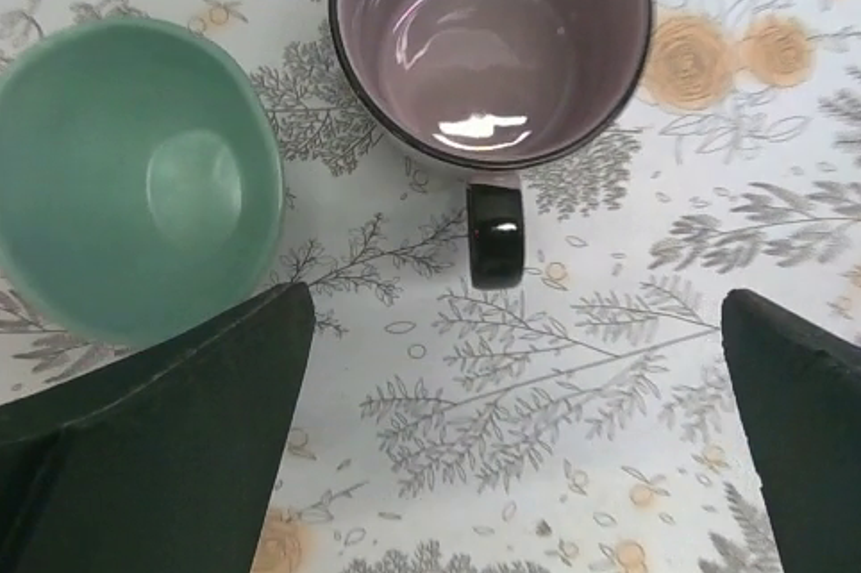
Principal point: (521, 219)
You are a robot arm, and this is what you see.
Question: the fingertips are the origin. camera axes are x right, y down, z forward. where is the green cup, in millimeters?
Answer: (-139, -33, 97)

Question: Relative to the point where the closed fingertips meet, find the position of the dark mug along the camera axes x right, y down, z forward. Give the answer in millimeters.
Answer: (-10, -100, 123)

